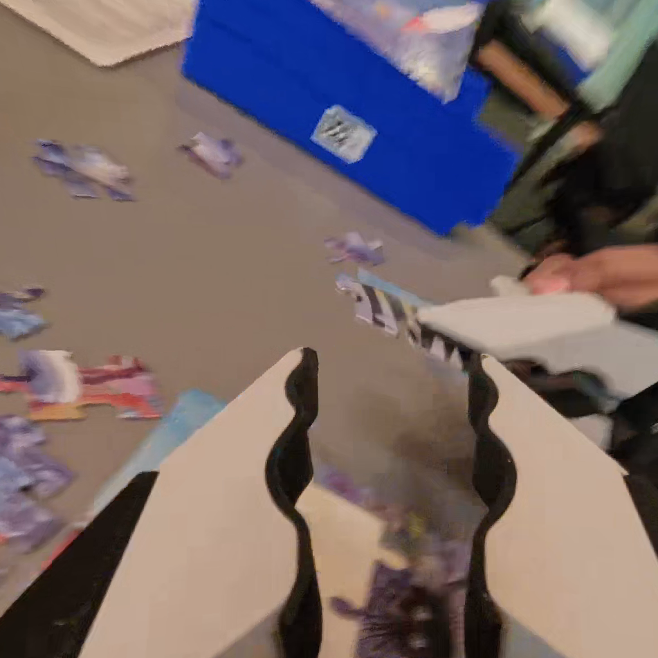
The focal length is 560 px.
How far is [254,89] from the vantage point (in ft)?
1.641

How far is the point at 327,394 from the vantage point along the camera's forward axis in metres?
0.301

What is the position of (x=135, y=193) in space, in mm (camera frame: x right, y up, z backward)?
(-105, 72, -350)

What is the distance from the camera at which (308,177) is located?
49.5 cm

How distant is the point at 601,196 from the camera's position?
6.959ft

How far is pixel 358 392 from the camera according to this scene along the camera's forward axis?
0.315m

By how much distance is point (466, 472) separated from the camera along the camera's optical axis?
12.25 inches

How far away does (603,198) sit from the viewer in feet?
7.020

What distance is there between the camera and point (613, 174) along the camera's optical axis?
1868 millimetres

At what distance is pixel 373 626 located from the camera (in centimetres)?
20.8

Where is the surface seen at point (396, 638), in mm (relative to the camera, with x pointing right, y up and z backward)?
(28, -127, -208)

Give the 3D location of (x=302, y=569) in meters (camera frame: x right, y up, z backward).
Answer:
(-0.003, -0.033, -0.073)
